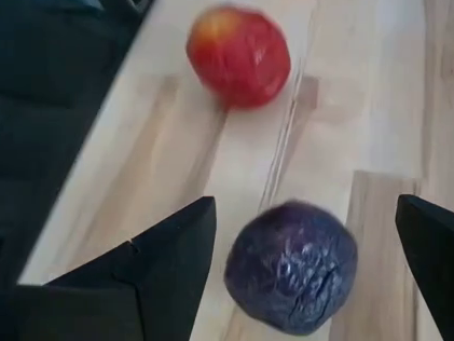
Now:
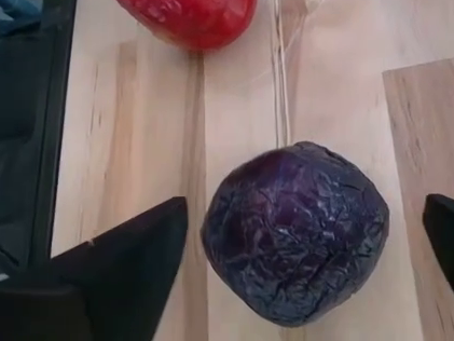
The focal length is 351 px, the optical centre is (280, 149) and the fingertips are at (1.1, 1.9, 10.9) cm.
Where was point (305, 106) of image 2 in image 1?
[293, 173]
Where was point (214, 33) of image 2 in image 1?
[246, 101]
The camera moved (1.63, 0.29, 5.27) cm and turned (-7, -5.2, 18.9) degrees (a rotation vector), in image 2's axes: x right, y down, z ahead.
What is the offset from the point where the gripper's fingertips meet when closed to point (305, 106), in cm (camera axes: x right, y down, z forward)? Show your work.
In image 1: (293, 173)
Lens distortion: small
Corrected for the turn = (293, 173) rotated by (7, 5.2, -18.9) degrees = (325, 120)
Parallax in x = 325 - 305 = 20 px
Pixels from centre = 325 - 280 = 45 px
Depth = (focal length · move right - pixels from centre · move ahead) / parallax = (351 · 1.63 - 45 · 5.27) / 20 = (572.13 - 237.15) / 20 = 334.98 / 20 = 16.7 cm
Right of the camera = (x - centre x) · depth / focal length = (305 - 280) · 16.7 / 351 = 1.2 cm
Down from the camera = (y - centre y) · depth / focal length = (106 - 149) · 16.7 / 351 = -2.0 cm
Offset = (right, down, depth) - fingertips = (1.2, -2.0, 16.7) - (1.1, 1.9, 10.9) = (0.1, -3.9, 5.8) cm
Between the fingers? no
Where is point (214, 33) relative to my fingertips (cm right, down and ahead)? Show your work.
In image 1: (246, 101)
Lens distortion: small
Corrected for the turn = (246, 101) rotated by (7, 5.2, -18.9) degrees = (256, 66)
Parallax in x = 256 - 214 = 42 px
Pixels from centre = 256 - 280 = -24 px
Depth = (focal length · move right - pixels from centre · move ahead) / parallax = (351 · 1.63 - (-24) · 5.27) / 42 = (572.13 - (-126.48)) / 42 = 698.61 / 42 = 16.6 cm
Right of the camera = (x - centre x) · depth / focal length = (214 - 280) · 16.6 / 351 = -3.1 cm
Down from the camera = (y - centre y) · depth / focal length = (33 - 149) · 16.6 / 351 = -5.5 cm
Offset = (right, down, depth) - fingertips = (-3.1, -5.5, 16.6) - (1.1, 1.9, 10.9) = (-4.2, -7.4, 5.7) cm
Between the fingers? no
